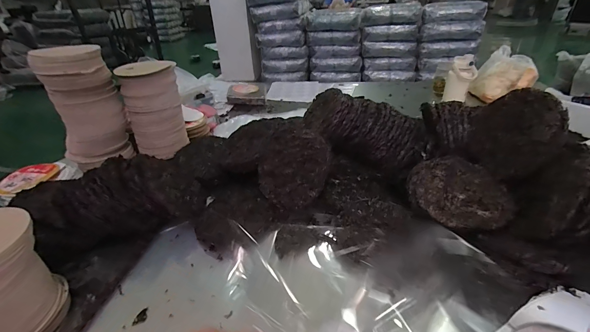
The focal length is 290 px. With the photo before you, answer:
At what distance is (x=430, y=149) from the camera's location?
2.482 feet

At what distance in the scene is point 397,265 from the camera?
60.8 cm

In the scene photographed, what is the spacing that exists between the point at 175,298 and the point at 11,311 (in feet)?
0.759

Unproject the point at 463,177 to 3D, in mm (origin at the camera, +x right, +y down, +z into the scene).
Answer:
(397, 26, 684)

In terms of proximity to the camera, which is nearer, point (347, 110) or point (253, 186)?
point (347, 110)

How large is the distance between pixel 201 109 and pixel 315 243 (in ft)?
2.792

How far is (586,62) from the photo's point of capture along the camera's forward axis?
1.347m

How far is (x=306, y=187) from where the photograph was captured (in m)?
0.716

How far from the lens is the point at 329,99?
2.799 feet

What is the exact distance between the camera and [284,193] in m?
0.742

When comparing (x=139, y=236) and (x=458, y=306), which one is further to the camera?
(x=139, y=236)

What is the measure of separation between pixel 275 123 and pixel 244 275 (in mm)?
464

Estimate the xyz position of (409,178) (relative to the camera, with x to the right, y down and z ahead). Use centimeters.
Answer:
(28.2, 3.0, 71.4)

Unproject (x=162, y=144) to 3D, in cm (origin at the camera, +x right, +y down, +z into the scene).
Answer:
(-42.3, -7.0, 93.0)

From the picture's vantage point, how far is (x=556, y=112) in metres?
0.583

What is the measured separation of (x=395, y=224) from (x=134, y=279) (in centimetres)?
57.9

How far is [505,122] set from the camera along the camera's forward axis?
66.4cm

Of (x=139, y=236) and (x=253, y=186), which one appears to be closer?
(x=139, y=236)

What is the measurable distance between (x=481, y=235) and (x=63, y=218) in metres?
0.878

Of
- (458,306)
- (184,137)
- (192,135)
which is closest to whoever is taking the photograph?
(458,306)

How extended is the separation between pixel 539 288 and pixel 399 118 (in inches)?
18.77

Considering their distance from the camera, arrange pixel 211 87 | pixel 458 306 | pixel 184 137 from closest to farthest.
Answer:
pixel 458 306, pixel 184 137, pixel 211 87

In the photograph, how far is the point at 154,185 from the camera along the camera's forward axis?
683 millimetres
